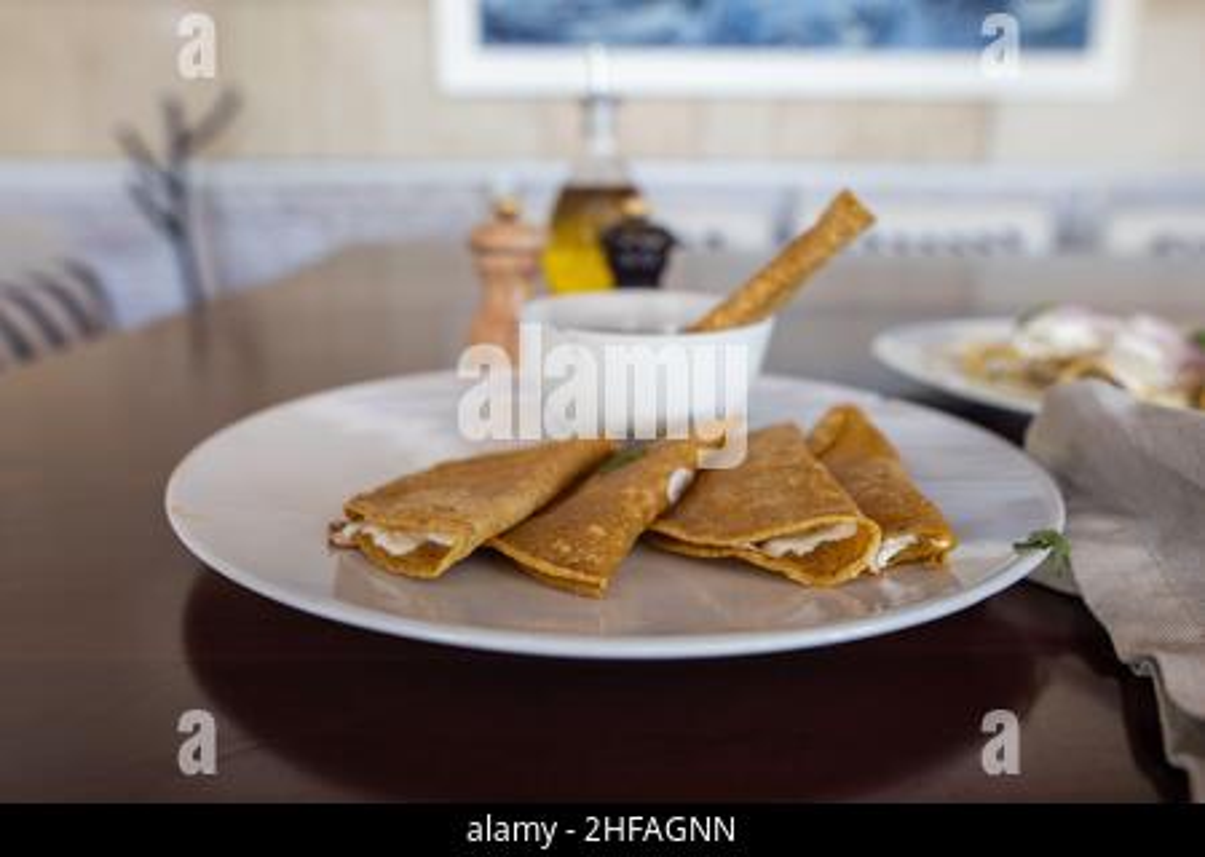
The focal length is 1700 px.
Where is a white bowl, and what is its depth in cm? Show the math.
Location: (641, 357)
Edge pixels: (520, 338), (759, 373)
Apparent size = sqrt((759 - 520)**2 + (373 - 338)**2) = 242 px
True size ~ 9.3 cm
Depth = focal length * true size / apparent size = 1700 * 9.3 / 242 = 65.3 cm
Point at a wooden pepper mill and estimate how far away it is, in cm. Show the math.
Location: (504, 274)
Edge pixels: (496, 344), (512, 199)
Apparent size = sqrt((512 - 496)**2 + (344 - 199)**2) = 146 px
True size ~ 7.4 cm
Depth = focal length * true size / apparent size = 1700 * 7.4 / 146 = 86.2 cm
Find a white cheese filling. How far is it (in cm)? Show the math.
Location: (394, 539)
Edge pixels: (341, 531), (451, 544)
Apparent size = sqrt((451 - 341)**2 + (544 - 531)**2) = 111 px
True size ~ 3.5 cm
Depth = focal length * true size / apparent size = 1700 * 3.5 / 111 = 53.6 cm
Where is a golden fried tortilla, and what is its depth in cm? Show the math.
Location: (459, 504)
Edge pixels: (336, 544), (611, 448)
Apparent size = sqrt((611 - 336)**2 + (544 - 448)**2) = 291 px
True size ~ 9.3 cm
Depth = focal length * true size / apparent size = 1700 * 9.3 / 291 = 54.3 cm
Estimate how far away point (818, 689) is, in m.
0.489
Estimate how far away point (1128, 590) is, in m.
0.531
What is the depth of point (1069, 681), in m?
0.498
